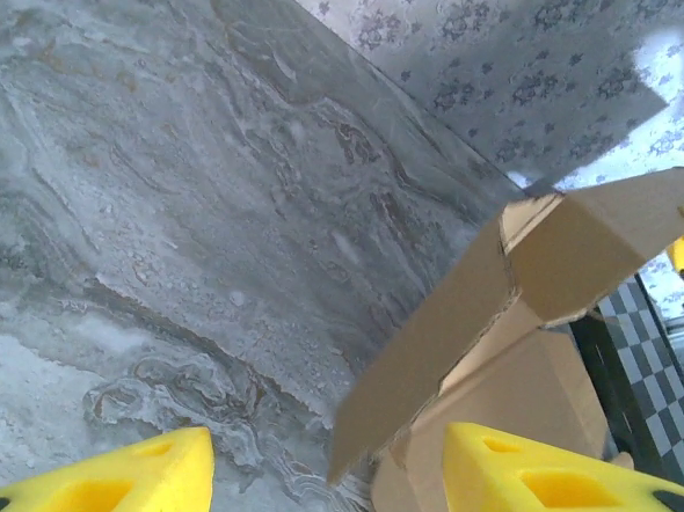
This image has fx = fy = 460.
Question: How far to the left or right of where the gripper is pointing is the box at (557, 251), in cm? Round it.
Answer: Right 11cm.

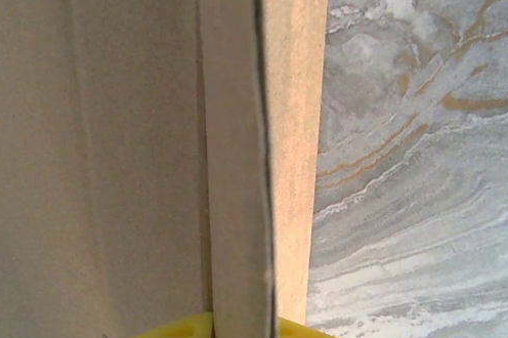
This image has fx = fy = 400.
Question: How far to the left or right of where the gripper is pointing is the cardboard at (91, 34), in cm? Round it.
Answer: Left 5cm.

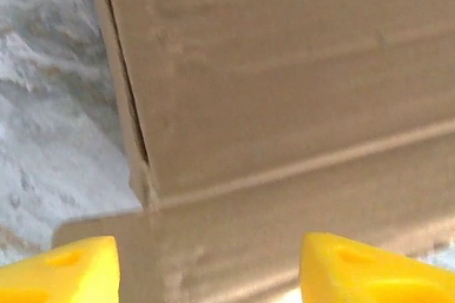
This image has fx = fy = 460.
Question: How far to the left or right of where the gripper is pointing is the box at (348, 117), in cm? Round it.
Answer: Right 6cm.

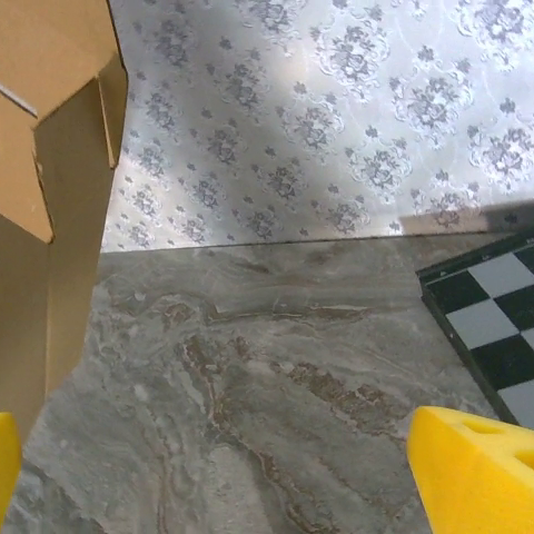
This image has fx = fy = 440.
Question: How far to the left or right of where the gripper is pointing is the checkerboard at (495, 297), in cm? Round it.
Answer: Right 25cm.

